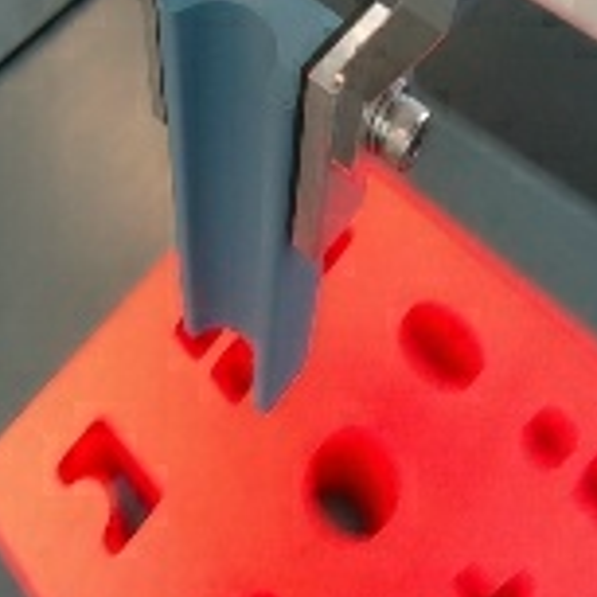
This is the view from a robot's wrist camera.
Operator: How far off is the spot at pixel column 536, row 232 from the spot at pixel column 388, row 360, in cm? Round it.
Robot: 15 centimetres.
Operator: Say which is nearer to the lens: the spot at pixel column 536, row 232 or the spot at pixel column 474, row 520.
Robot: The spot at pixel column 474, row 520.
Operator: closer to camera: the spot at pixel column 454, row 173 or the spot at pixel column 5, row 423?
Robot: The spot at pixel column 5, row 423.
Operator: Can you tell how far the spot at pixel column 563, row 107 is from the camera, in cm? Round it.
Robot: 37 centimetres.
Operator: Measure how far the spot at pixel column 454, row 173 and the spot at pixel column 37, row 314 are from each other. Give it in cm. Round it.
Robot: 27 centimetres.
Operator: Please estimate how far the spot at pixel column 5, row 423 lies from the spot at pixel column 474, row 520. Give it in cm. Round it.
Robot: 23 centimetres.
Operator: Work out which of the spot at pixel column 37, row 314 and the spot at pixel column 388, row 360 is closer to the camera.
Robot: The spot at pixel column 388, row 360.
